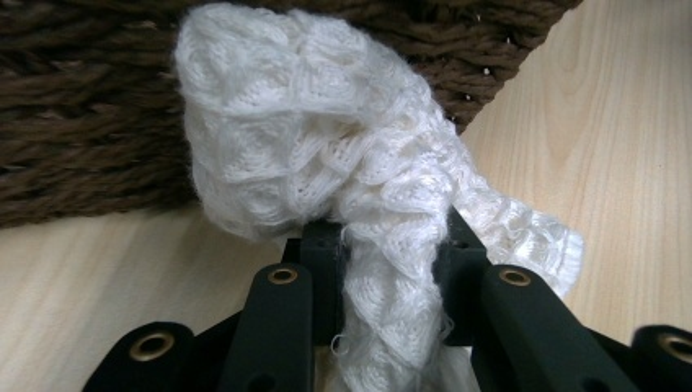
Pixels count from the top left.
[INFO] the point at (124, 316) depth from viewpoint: 108 mm.
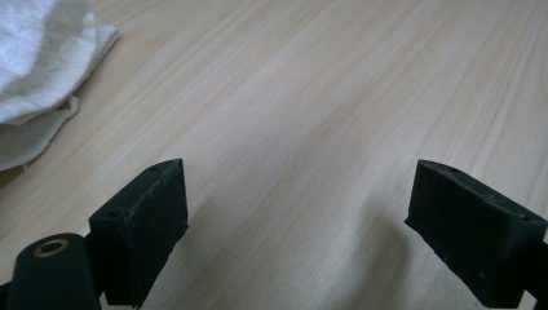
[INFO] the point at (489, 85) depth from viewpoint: 137 mm.
